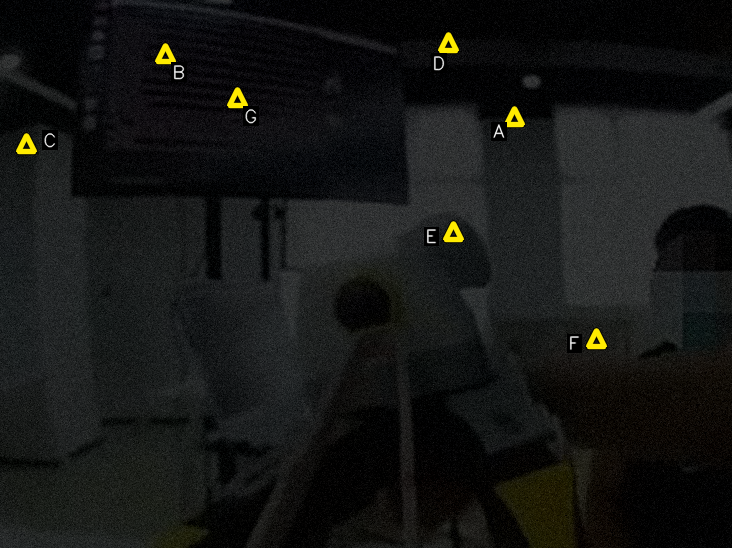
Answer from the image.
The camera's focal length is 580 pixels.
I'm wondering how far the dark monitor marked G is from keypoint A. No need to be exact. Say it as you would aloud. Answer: three hundred eighty-eight centimetres
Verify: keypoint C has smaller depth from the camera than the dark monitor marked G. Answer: no
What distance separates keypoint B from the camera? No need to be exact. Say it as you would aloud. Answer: eighty-two centimetres
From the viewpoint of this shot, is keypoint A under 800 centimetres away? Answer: yes
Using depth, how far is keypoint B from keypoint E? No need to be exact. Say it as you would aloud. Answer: seventy-six centimetres
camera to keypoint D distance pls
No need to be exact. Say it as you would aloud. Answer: three hundred sixty-nine centimetres
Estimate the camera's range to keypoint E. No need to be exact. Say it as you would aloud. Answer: twenty-four centimetres
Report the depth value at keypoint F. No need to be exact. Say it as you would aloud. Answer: four hundred seventeen centimetres
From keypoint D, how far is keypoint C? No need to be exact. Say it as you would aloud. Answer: three hundred six centimetres
